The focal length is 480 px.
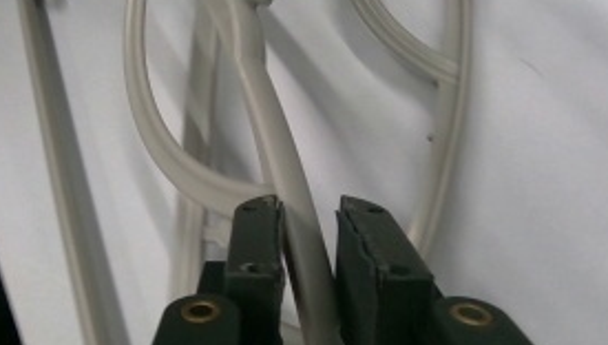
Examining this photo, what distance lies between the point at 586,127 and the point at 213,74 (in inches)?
5.19

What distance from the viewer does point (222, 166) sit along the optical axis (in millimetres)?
174

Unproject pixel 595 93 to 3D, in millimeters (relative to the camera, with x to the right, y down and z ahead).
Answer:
(96, -26, 170)

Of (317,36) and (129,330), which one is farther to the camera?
(317,36)

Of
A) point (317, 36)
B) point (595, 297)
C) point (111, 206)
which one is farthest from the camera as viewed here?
point (317, 36)

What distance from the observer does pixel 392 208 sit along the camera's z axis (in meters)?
0.160

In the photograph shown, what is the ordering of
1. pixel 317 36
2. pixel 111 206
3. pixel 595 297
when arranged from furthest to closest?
pixel 317 36
pixel 111 206
pixel 595 297

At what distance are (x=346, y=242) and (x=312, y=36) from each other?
4.63 inches

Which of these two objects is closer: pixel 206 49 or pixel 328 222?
pixel 328 222

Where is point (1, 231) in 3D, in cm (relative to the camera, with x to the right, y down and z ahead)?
(-11.6, 2.2, 17.1)

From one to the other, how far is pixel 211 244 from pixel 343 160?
5.4cm

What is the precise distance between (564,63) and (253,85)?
11.4 centimetres

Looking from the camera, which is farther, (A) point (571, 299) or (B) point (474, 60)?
(B) point (474, 60)

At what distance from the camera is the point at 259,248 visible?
8.4 cm

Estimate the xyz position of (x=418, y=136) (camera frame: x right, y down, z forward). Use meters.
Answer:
(0.039, -0.012, 0.170)

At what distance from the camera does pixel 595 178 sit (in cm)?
15.8

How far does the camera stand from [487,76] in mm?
177

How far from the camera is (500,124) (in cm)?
16.9

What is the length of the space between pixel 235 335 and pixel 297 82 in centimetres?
13.2

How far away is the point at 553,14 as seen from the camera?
7.25 inches

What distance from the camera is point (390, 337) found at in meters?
0.075

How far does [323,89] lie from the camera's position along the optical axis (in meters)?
0.182

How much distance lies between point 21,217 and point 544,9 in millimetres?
209
